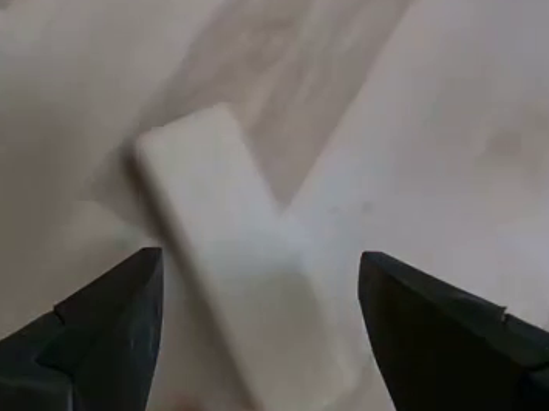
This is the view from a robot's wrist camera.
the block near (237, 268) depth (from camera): 13 cm
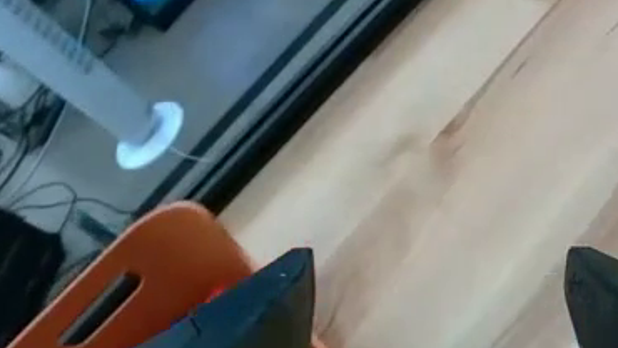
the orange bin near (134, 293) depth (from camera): 28 cm
